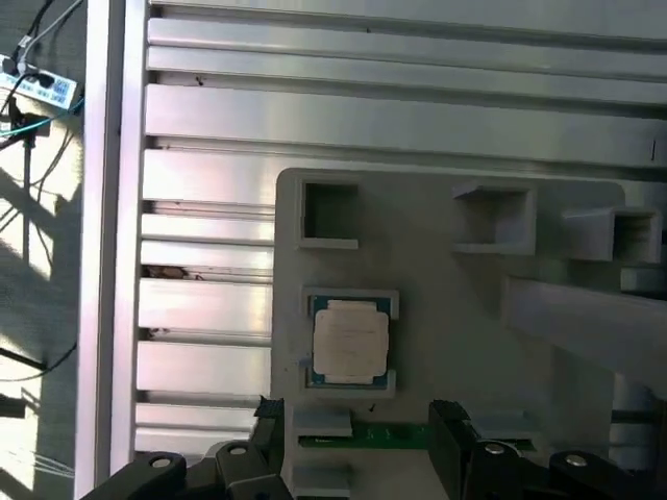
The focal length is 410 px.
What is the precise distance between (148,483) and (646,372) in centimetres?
15.2

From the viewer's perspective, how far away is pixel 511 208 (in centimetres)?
23.2

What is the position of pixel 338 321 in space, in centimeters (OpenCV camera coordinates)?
(0.4, 3.8, 23.9)

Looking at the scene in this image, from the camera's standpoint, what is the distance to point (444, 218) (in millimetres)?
252

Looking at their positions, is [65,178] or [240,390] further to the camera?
[65,178]

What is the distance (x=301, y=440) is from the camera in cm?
23.4

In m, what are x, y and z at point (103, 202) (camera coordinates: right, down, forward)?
(-0.141, -0.033, 0.253)

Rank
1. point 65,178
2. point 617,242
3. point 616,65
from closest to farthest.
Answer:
point 617,242 < point 616,65 < point 65,178

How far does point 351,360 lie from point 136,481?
157 millimetres

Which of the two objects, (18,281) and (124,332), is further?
(18,281)

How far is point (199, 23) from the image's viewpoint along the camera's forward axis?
25.1 cm

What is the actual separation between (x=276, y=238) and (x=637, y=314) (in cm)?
18.0

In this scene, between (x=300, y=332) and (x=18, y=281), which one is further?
(x=18, y=281)

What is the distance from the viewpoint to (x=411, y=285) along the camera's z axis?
254 mm

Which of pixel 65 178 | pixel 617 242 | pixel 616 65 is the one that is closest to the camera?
pixel 617 242

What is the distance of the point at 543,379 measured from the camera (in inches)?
10.23

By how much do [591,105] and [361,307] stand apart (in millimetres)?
195

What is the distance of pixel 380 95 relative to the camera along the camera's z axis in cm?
25.6

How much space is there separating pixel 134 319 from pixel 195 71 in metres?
0.159

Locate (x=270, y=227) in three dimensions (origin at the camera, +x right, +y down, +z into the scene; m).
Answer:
(-0.038, -0.018, 0.256)

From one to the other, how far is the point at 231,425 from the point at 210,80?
0.713ft

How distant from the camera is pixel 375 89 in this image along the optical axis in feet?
0.839

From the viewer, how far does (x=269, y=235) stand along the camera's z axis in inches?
10.09
